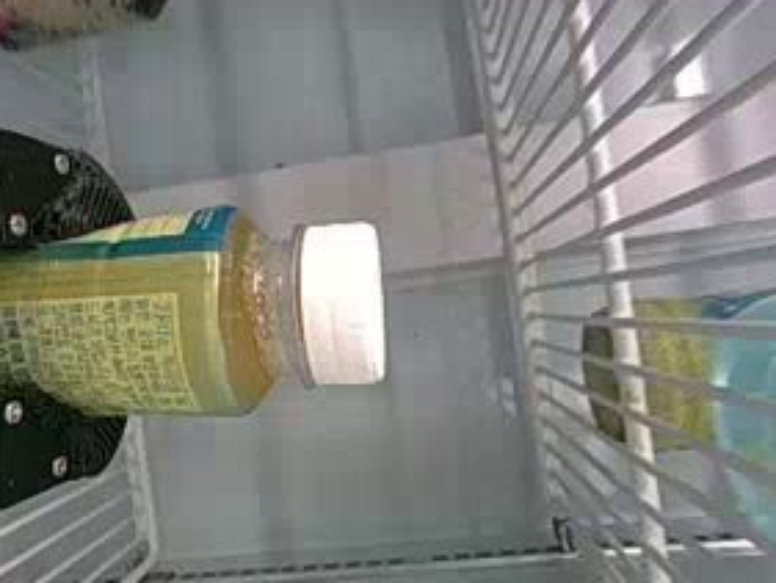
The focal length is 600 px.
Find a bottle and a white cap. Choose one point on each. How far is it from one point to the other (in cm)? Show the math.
Bottle: pixel (153, 316), depth ≈ 13.9 cm
White cap: pixel (341, 283), depth ≈ 14.1 cm
Gap across the image ≈ 4.4 cm
Depth gap = 14.1 − 13.9 = 0.2 cm
Total distance = √(gap across the image² + depth gap²) = √(4.4² + 0.2²) = 4.4 cm
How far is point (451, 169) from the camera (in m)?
0.40
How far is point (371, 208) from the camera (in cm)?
40.8
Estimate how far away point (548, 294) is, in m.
0.40
